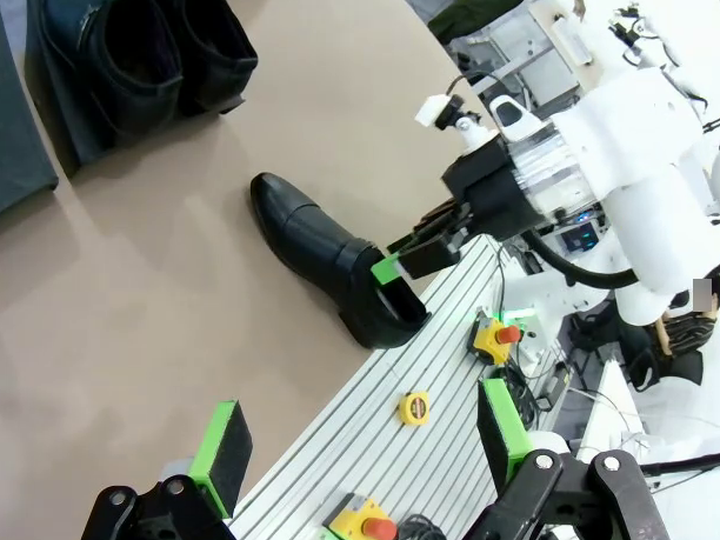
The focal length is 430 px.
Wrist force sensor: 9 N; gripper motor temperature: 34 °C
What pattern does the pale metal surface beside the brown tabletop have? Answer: Parallel grooves
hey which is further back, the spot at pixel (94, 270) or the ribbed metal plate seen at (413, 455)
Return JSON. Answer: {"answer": "ribbed metal plate seen at (413, 455)"}
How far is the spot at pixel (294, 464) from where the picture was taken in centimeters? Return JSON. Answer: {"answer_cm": 59.2}
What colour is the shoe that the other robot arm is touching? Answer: Black
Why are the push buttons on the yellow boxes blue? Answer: The push buttons on the yellow boxes aren't blue; they are red-orange.
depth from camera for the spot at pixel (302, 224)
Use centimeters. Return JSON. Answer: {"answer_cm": 49.3}
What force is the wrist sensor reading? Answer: 9 N
